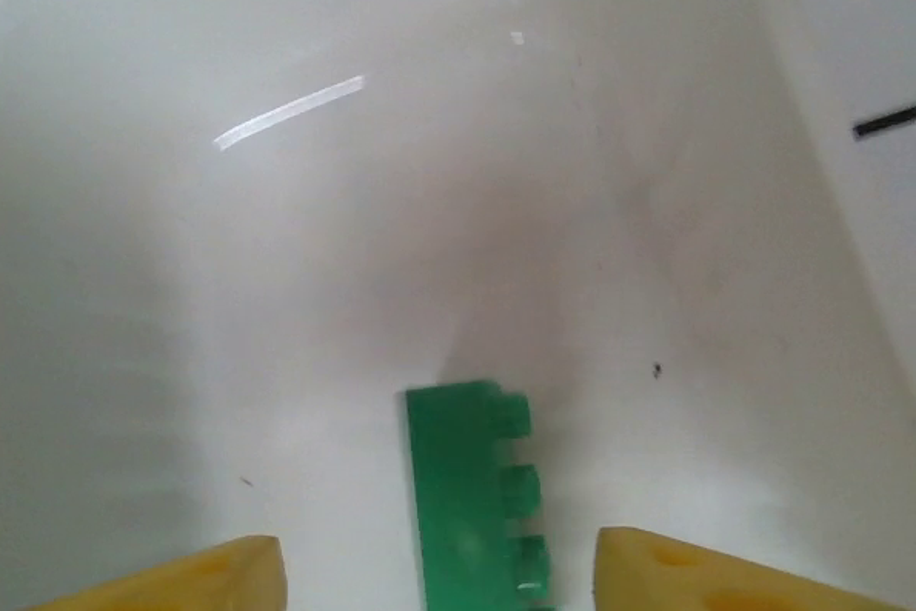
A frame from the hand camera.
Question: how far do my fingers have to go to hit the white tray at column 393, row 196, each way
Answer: left: 1.0 centimeters, up: 3.4 centimeters, forward: 9.7 centimeters

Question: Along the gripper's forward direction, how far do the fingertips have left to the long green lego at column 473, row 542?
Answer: 2.8 centimeters

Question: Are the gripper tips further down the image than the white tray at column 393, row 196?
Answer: yes

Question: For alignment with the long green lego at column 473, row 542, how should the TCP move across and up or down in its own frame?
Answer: right: 0.9 centimeters, down: 2.4 centimeters

